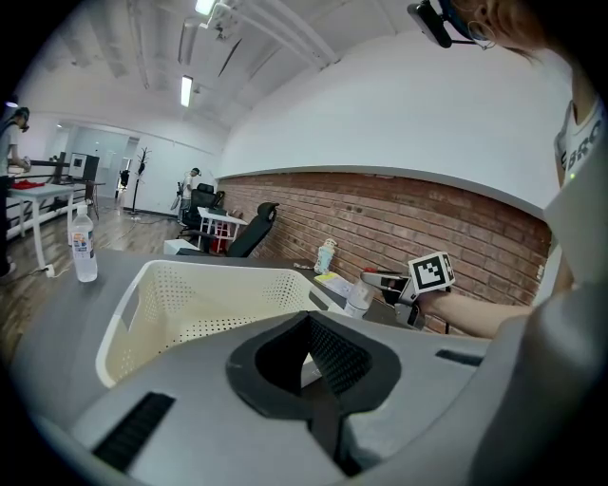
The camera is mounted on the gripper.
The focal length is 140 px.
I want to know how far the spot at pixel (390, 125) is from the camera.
approx. 592 millimetres

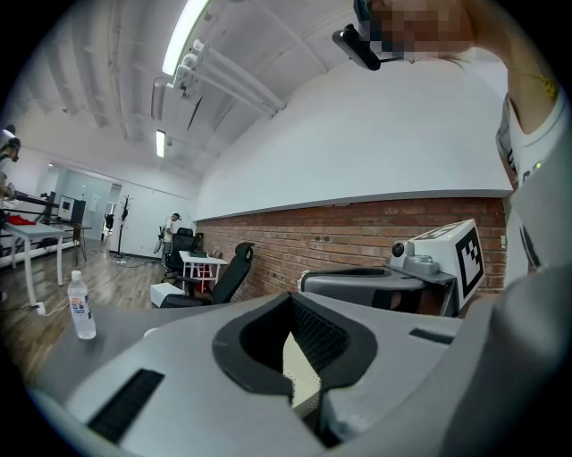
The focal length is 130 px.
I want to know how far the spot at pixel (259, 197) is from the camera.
approx. 1312 millimetres

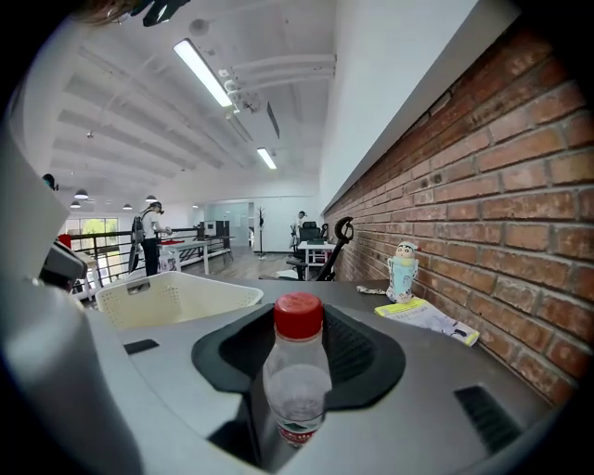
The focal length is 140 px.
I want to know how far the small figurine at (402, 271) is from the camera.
approx. 406 millimetres

